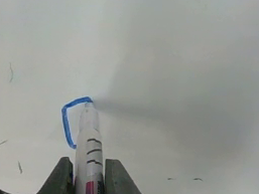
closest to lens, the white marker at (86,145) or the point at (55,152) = the white marker at (86,145)
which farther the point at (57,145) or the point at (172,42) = the point at (57,145)
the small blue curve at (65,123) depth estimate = 21.1 centimetres
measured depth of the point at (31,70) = 19.8 centimetres
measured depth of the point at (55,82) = 20.0 centimetres
